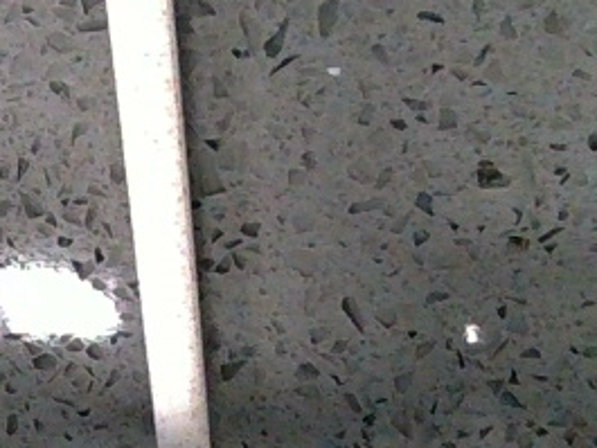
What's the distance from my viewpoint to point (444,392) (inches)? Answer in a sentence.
The distance from the camera to point (444,392) is 4.2 inches.
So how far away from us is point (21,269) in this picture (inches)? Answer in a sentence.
Looking through the camera, point (21,269) is about 3.9 inches away.
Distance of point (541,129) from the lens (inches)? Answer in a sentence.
From the lens, point (541,129) is about 4.0 inches away.
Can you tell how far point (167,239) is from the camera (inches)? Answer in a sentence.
Point (167,239) sits 3.8 inches from the camera.
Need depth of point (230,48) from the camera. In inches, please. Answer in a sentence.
Judging by eye, point (230,48) is 3.8 inches from the camera.
